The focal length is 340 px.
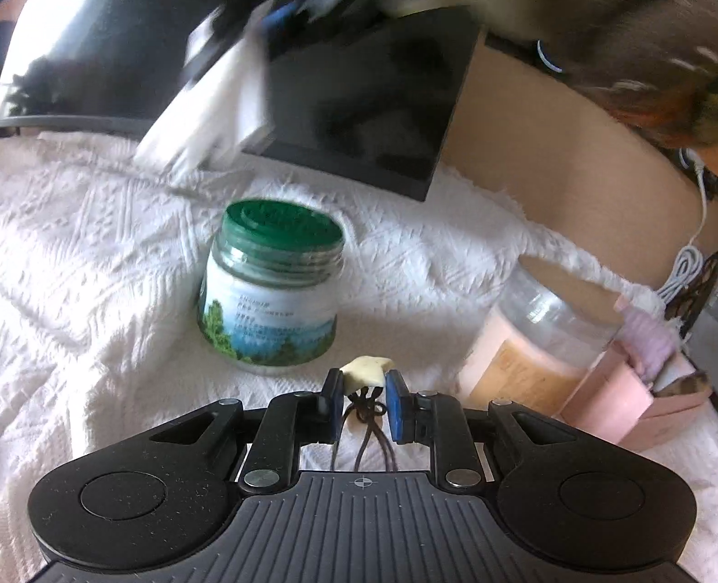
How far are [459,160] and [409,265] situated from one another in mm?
182

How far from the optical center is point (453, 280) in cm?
35.4

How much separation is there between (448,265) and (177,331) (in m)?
0.281

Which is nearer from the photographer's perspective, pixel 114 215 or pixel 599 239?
pixel 114 215

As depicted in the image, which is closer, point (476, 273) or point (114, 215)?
point (114, 215)

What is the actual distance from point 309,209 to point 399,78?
16.9 cm

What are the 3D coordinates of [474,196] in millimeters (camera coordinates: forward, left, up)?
(378, -137, 114)

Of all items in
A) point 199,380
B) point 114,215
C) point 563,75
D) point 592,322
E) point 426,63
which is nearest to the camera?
point 592,322

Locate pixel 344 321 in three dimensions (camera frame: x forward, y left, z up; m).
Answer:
(0.255, 0.011, -0.023)

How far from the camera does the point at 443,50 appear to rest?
245mm

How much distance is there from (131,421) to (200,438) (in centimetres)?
9.1

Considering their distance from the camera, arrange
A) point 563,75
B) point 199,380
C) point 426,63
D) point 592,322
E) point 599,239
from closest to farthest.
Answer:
point 592,322, point 199,380, point 426,63, point 563,75, point 599,239

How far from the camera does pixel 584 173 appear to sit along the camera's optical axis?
392mm

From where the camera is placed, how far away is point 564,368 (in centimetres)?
14.7

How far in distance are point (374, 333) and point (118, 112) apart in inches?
15.65

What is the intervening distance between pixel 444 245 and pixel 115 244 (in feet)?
1.055

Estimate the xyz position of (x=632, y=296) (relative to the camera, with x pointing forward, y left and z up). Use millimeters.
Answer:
(437, -462, -7)

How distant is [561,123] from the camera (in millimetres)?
368

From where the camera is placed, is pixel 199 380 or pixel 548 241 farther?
pixel 548 241

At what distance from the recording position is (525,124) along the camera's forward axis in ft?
1.240

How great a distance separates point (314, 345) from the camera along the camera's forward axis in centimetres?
18.1

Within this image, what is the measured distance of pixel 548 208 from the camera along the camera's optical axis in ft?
1.388

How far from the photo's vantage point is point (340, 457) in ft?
0.497
